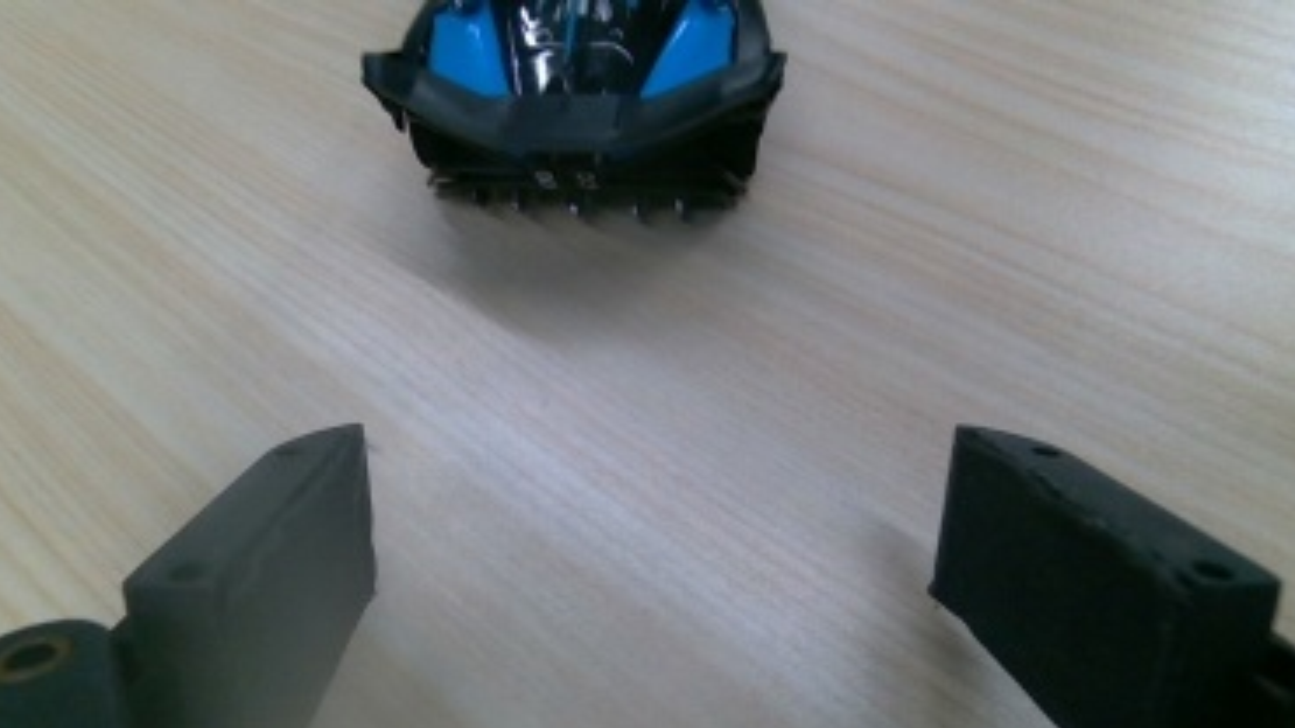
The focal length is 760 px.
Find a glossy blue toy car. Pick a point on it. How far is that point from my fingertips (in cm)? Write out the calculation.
Where the fingertips would meet: at (650, 463), depth ≈ 11.2 cm
Glossy blue toy car: at (579, 103), depth ≈ 11.8 cm
Forward = object depth - fingertip depth = 11.8 - 11.2 = 0.6 cm
Right of the fingertips ≈ -1.1 cm
Down from the fingertips ≈ -5.6 cm
Total distance = √(forward² + right² + down²) = √(0.6² + (-1.1)² + (-5.6)²) = 5.7 cm
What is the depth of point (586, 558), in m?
0.117
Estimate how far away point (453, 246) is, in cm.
14.9
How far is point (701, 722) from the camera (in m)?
0.105
